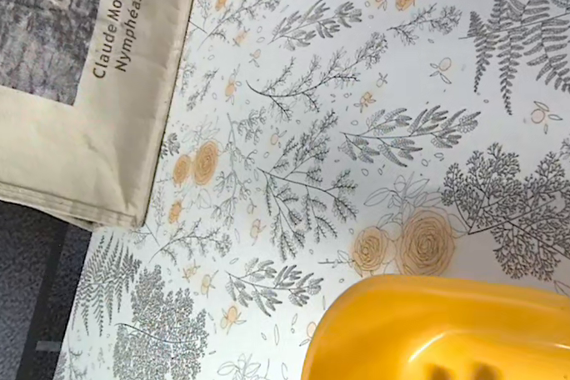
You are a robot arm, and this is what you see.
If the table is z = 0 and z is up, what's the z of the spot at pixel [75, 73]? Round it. 9cm
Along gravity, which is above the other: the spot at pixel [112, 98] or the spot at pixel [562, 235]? the spot at pixel [112, 98]
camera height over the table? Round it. 26cm
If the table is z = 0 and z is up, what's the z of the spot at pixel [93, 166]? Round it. 5cm
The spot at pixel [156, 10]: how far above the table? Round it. 3cm
